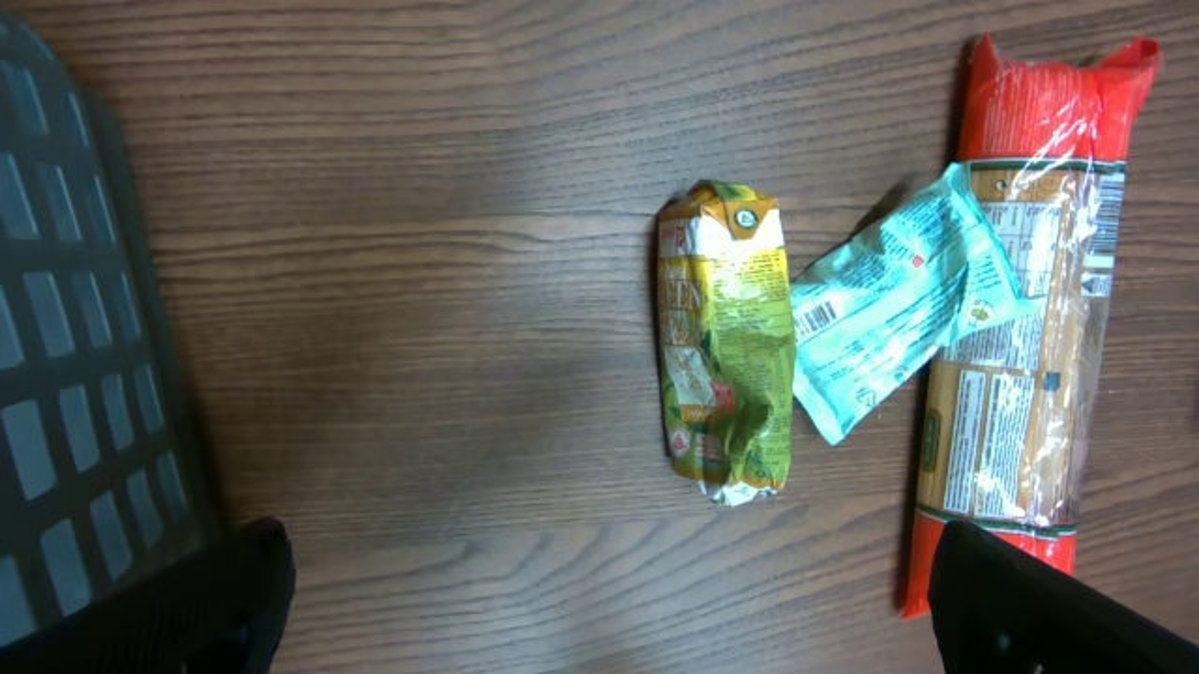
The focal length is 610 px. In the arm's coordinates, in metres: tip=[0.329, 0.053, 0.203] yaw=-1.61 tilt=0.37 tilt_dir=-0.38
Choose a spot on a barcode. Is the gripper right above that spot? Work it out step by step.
Barcode: pixel (1110, 180)
Going straight down, the gripper lands at: (547, 359)
Offset right in the image ≈ 0.265 m
Offset up in the image ≈ 0.089 m
Image right, in the arm's axes = (cos(yaw), sin(yaw)) = (cos(-1.61), sin(-1.61)) = (-0.039, -0.999)
Image up, in the arm's axes = (-sin(yaw), cos(yaw)) = (0.999, -0.039)
Move = offset right × image right + offset up × image up = 0.265 × (-0.039, -0.999) + 0.089 × (0.999, -0.039) = (0.079, -0.268) m
Goal = tip + move = (0.329, 0.053) + (0.079, -0.268) = (0.408, -0.215) m
Distance to move = √(0.079² + (-0.268)²) = 0.279 m
Lined up (within 0.02 m)? 0.279 ≥ 0.02, so no
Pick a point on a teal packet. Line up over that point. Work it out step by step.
Teal packet: pixel (913, 287)
Going straight down, the gripper lands at: (547, 359)
Offset right in the image ≈ 0.174 m
Offset up in the image ≈ 0.038 m
Image right, in the arm's axes = (cos(yaw), sin(yaw)) = (cos(-1.61), sin(-1.61)) = (-0.039, -0.999)
Image up, in the arm's axes = (-sin(yaw), cos(yaw)) = (0.999, -0.039)
Move = offset right × image right + offset up × image up = 0.174 × (-0.039, -0.999) + 0.038 × (0.999, -0.039) = (0.031, -0.175) m
Goal = tip + move = (0.329, 0.053) + (0.031, -0.175) = (0.360, -0.122) m
Distance to move = √(0.031² + (-0.175)²) = 0.178 m
Lined up already (within 0.02 m)? 0.178 ≥ 0.02, so no
